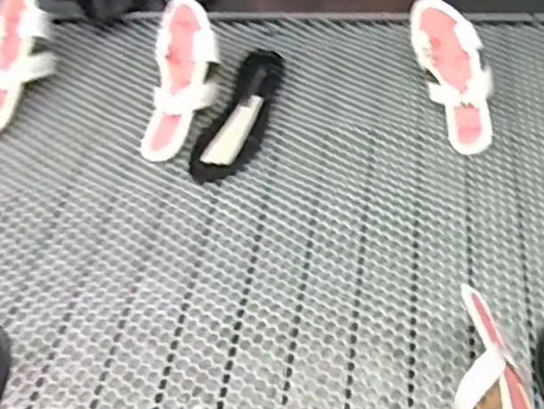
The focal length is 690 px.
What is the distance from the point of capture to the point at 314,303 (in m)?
0.81

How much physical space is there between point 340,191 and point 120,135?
339 mm

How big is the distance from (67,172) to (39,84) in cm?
16.7

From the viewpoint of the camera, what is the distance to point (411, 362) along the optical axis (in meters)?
0.75

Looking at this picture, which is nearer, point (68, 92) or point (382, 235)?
point (382, 235)

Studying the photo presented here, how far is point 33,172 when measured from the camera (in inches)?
40.65

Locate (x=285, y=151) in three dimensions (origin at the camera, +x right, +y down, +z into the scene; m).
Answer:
(0.020, -0.074, 0.977)

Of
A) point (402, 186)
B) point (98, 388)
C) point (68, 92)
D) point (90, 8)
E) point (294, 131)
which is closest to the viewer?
point (98, 388)

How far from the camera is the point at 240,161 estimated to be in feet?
3.19

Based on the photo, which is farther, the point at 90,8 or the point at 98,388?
the point at 90,8

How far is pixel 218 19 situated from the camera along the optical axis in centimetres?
114.8

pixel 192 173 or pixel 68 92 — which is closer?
pixel 192 173

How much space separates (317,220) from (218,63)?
0.29 metres

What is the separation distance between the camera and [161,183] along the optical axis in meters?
0.98

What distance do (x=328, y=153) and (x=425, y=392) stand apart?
0.37 m

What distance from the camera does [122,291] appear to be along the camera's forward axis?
87.7 cm

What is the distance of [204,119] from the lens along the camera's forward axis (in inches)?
39.71

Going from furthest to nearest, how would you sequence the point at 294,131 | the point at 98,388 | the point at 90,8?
the point at 90,8
the point at 294,131
the point at 98,388

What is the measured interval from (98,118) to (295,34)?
327mm

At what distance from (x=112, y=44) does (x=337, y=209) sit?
1.669 feet

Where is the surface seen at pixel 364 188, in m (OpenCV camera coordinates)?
(0.122, -0.022, 0.914)

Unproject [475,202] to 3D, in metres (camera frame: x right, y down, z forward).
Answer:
(0.259, -0.002, 0.860)

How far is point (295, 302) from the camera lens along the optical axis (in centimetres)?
82.0
